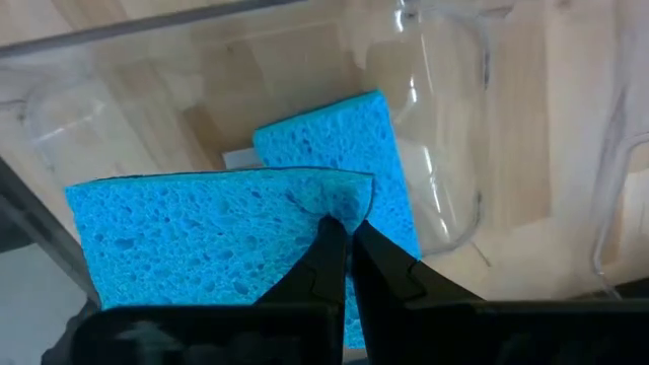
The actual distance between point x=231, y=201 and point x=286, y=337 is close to 7.5 centimeters.
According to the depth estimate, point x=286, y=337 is 3.4 centimeters from the camera.
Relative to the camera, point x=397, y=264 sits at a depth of 7.3 centimeters.
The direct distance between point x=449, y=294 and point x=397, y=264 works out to 1.5 centimeters.
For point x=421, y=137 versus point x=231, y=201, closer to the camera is point x=231, y=201.
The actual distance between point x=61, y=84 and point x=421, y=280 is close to 18.3 centimeters.
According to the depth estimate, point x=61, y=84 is 15.6 centimeters from the camera.
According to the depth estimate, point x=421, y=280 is 6.6 centimeters from the camera.
